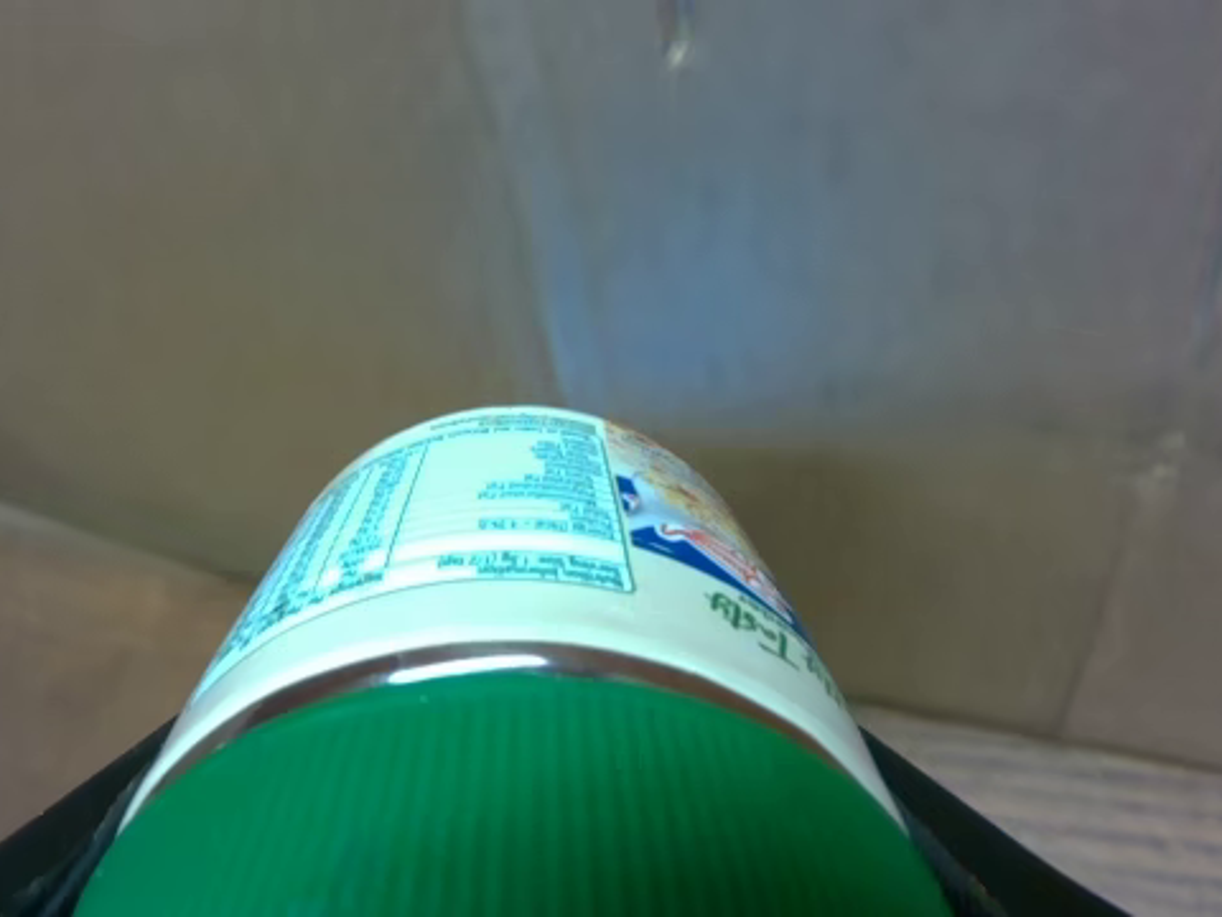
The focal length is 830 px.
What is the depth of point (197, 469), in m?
0.363
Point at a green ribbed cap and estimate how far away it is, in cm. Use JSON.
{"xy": [518, 793], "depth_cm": 5.5}
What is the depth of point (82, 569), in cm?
44.3
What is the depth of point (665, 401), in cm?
22.9
